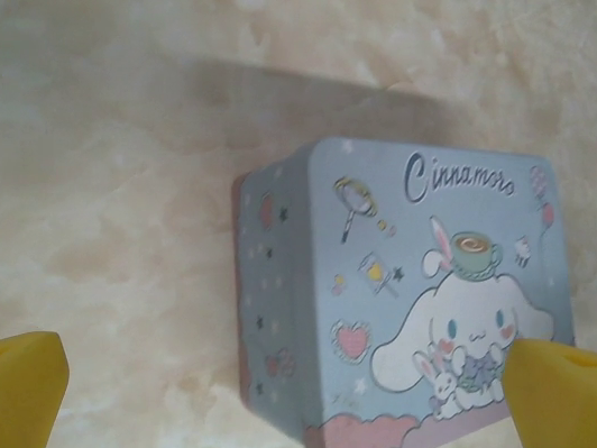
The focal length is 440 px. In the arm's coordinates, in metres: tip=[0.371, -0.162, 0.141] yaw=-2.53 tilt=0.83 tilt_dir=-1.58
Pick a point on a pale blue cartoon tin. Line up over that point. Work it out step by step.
Pale blue cartoon tin: at (397, 265)
Where the gripper would land: (135, 317)
Gap right in the image ≈ 0.084 m
Gap up in the image ≈ 0.023 m
Image right, in the arm's axes = (cos(yaw), sin(yaw)) = (cos(-2.53), sin(-2.53)) = (-0.819, -0.574)
Image up, in the arm's axes = (-sin(yaw), cos(yaw)) = (0.574, -0.819)
Move = gap right × image right + gap up × image up = 0.084 × (-0.819, -0.574) + 0.023 × (0.574, -0.819) = (-0.056, -0.067) m
Target = tip + move = (0.371, -0.162) + (-0.056, -0.067) = (0.315, -0.229) m
Distance to move = √((-0.056)² + (-0.067)²) = 0.087 m
Lined up before moving (within 0.02 m)? 0.087 ≥ 0.02, so no
